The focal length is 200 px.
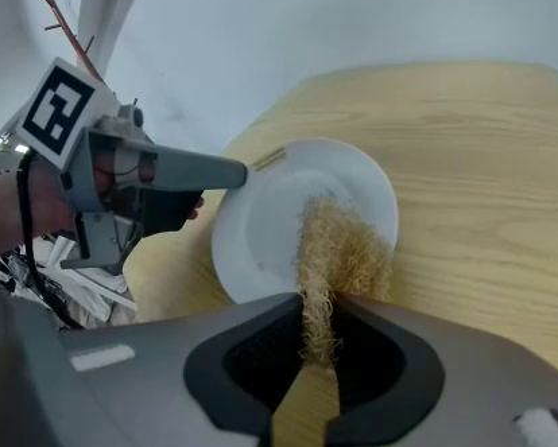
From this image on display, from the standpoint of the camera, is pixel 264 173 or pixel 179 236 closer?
pixel 264 173

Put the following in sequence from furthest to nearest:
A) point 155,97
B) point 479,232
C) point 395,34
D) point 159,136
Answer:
point 159,136, point 155,97, point 395,34, point 479,232

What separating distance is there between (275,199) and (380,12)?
1.395 ft

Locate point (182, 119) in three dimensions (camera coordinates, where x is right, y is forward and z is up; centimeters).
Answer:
(-56.3, 103.4, 56.3)

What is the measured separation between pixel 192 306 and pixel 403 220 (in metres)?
0.207

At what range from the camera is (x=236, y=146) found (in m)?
0.370

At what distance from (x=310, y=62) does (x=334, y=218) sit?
20.01 inches

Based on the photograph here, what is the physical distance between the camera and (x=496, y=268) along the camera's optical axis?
0.274 ft

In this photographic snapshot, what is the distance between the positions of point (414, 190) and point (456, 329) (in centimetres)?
12.5

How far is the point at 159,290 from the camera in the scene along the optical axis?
23.4cm

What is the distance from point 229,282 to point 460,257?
0.176m

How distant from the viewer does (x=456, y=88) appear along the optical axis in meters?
0.180

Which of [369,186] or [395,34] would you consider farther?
[395,34]

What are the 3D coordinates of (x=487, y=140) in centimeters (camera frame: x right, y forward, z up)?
(20.0, 12.3, 7.6)

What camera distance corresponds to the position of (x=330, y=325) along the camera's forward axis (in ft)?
0.317

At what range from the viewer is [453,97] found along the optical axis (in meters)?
0.173

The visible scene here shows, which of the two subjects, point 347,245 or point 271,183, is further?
point 271,183

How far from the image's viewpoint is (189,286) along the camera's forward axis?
0.213 metres

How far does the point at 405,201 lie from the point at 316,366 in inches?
5.30

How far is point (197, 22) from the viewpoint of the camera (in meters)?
0.458

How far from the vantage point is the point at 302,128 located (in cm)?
29.7

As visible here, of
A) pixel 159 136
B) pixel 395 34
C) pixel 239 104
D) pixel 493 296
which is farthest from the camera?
pixel 159 136

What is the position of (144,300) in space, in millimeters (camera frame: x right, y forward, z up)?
(-168, 237, -98)
